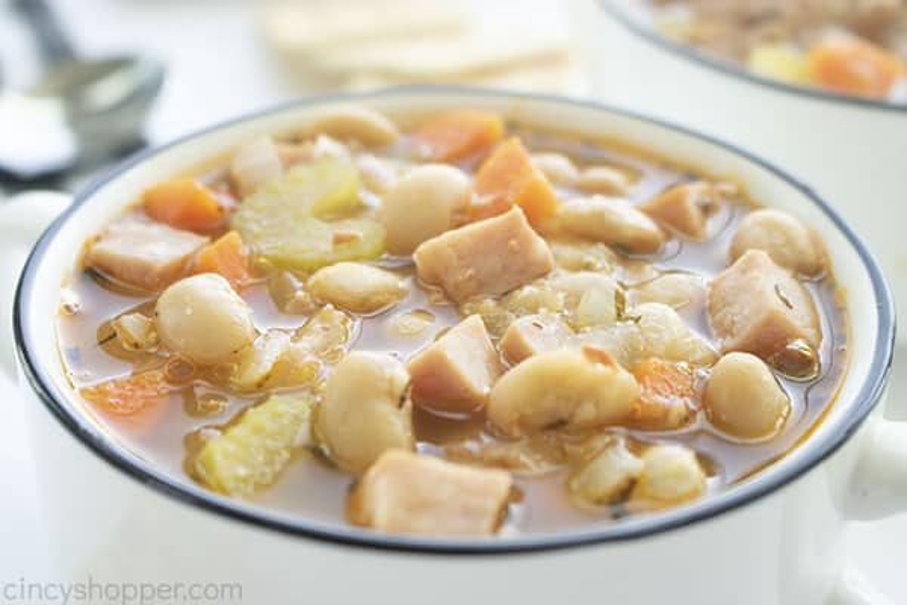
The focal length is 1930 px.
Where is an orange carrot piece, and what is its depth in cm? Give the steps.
Location: (458, 133)
Endpoints: (419, 142), (502, 124)
Apparent size = √((502 − 419)² + (142 − 124)²) = 85 px
True size ≈ 1.5 cm
Distance from the camera = focal length × true size / apparent size = 1930 × 1.5 / 85 = 34.1 cm
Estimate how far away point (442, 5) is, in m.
0.494
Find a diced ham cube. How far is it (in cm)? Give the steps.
Location: (430, 496)
Endpoints: (352, 493), (507, 499)
Apparent size = √((507 − 352)² + (499 − 493)²) = 155 px
True size ≈ 1.9 cm
Distance from the camera = focal length × true size / apparent size = 1930 × 1.9 / 155 = 23.7 cm
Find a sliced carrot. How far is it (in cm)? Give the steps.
Location: (854, 67)
Endpoints: (807, 59), (903, 76)
Apparent size = √((903 − 807)² + (76 − 59)²) = 97 px
True size ≈ 2.0 cm
Distance from the camera = focal length × true size / apparent size = 1930 × 2.0 / 97 = 39.8 cm
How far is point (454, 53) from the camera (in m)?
0.459
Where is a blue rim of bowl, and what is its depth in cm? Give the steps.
Location: (449, 546)
Endpoints: (26, 377), (885, 383)
Apparent size = √((885 − 26)² + (383 − 377)²) = 859 px
True size ≈ 10.6 cm
Distance from the camera = focal length × true size / apparent size = 1930 × 10.6 / 859 = 23.8 cm
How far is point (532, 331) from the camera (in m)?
0.275
